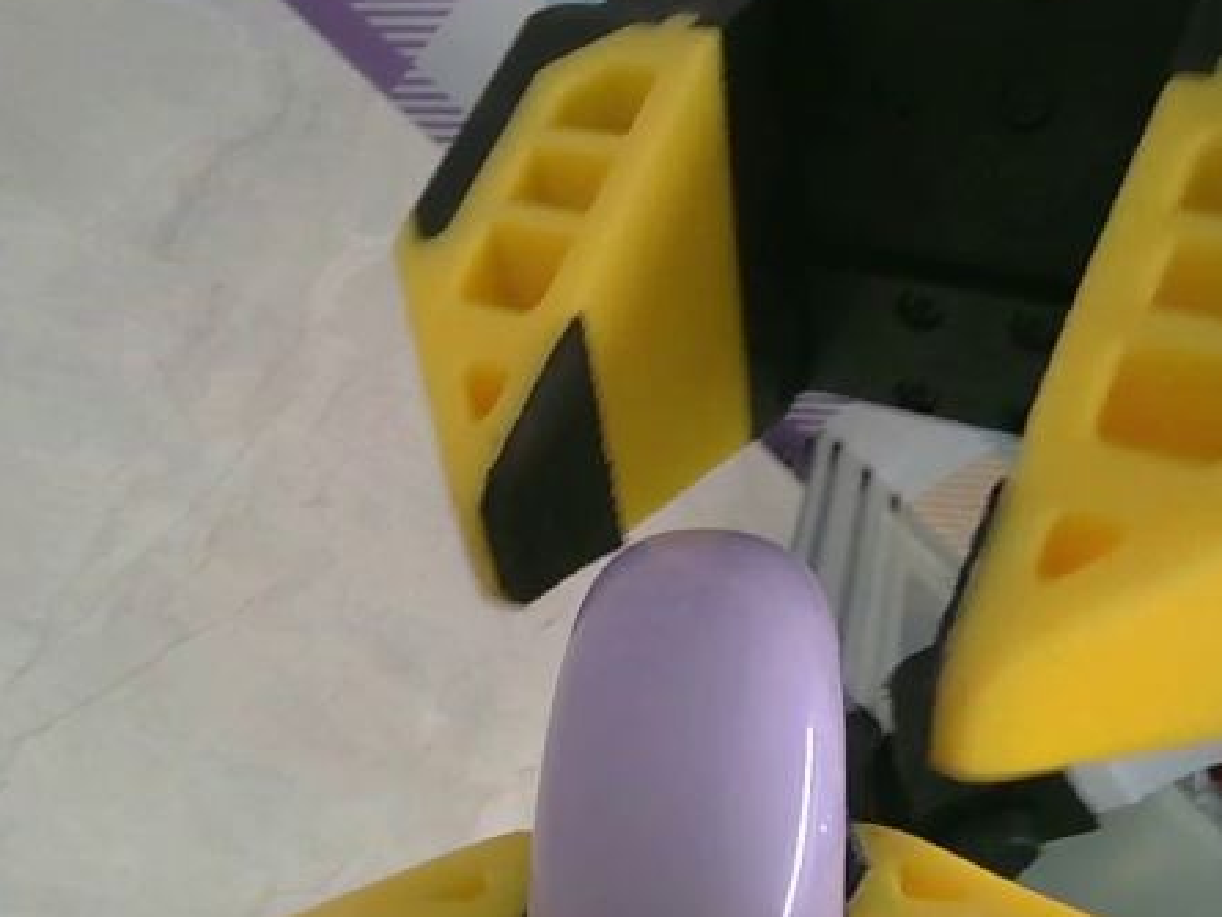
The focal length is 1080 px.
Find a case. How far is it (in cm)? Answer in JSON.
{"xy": [690, 789], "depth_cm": 6.2}
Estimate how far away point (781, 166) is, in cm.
14.0
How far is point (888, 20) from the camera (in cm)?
12.8
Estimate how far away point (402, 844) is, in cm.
36.9
